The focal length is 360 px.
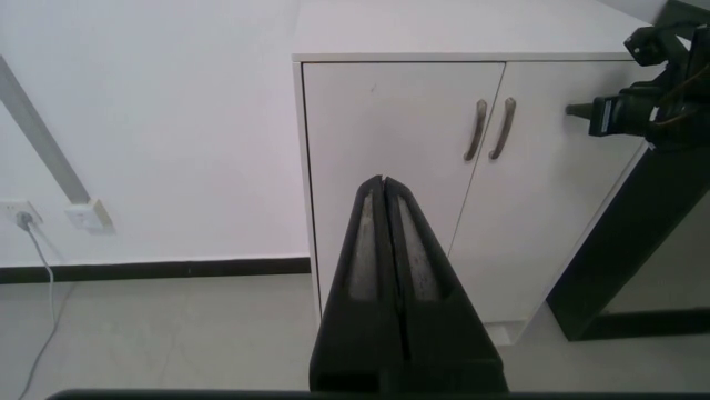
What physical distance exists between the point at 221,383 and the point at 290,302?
0.804 feet

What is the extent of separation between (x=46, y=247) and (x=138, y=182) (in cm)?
36.7

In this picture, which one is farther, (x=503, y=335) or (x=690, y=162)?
(x=503, y=335)

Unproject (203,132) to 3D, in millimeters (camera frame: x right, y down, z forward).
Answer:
(-297, -143, 731)

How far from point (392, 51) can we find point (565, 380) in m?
0.89

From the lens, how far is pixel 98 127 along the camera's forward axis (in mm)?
713

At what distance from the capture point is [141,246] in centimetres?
94.2

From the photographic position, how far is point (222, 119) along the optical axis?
0.71 meters

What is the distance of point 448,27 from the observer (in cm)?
44.3

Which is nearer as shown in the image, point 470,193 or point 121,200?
point 470,193

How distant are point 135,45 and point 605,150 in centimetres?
75.4

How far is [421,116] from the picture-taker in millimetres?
440

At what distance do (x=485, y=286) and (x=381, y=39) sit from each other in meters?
0.51

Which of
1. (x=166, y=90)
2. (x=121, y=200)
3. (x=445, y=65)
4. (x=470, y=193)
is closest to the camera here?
(x=445, y=65)

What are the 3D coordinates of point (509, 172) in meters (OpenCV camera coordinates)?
(0.225, -0.045, 0.518)

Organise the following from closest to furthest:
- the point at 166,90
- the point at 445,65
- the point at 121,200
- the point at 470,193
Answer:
1. the point at 445,65
2. the point at 470,193
3. the point at 166,90
4. the point at 121,200

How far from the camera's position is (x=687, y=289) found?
832 millimetres

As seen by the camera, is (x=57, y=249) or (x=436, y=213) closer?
(x=436, y=213)

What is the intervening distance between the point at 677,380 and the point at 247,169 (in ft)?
3.76

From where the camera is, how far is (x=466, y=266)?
66.2 centimetres

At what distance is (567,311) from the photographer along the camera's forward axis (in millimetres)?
889

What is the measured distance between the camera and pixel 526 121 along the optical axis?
462 mm

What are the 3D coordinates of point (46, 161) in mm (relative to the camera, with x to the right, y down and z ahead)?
(-621, -86, 740)
